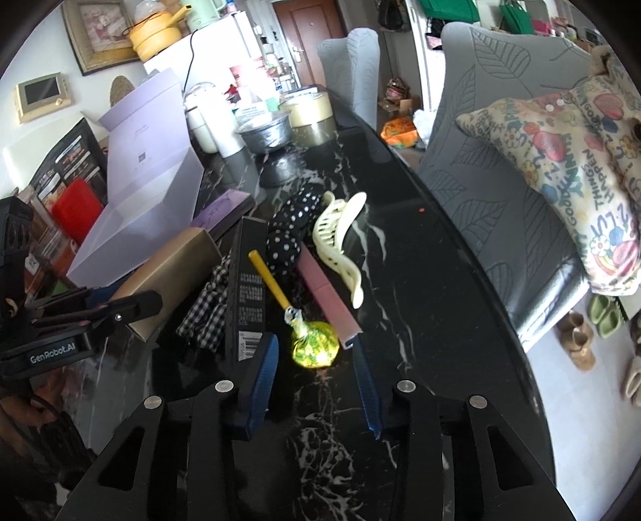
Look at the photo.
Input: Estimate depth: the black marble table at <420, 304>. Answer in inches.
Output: 5.6 in.
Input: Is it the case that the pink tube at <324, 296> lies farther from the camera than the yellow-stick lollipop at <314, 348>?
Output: Yes.
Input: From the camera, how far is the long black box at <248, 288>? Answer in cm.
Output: 13.6 cm.
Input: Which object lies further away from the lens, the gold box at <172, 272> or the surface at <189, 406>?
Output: The gold box at <172, 272>.
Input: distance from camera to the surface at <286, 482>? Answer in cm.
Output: 9.6 cm.
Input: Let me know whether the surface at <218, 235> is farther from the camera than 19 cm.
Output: Yes.
